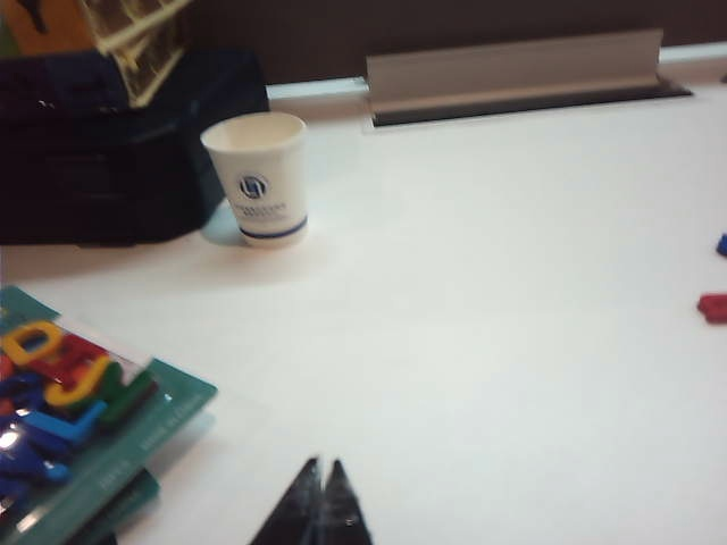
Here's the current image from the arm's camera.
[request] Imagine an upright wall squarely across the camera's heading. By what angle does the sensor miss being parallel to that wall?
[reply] 36 deg
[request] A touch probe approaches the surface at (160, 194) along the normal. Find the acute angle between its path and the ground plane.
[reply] 2 deg
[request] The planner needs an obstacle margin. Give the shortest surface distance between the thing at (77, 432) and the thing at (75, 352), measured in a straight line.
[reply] 1.7 cm
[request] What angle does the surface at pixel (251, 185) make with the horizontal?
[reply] 82 deg
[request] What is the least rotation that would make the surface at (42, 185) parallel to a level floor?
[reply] 90 deg
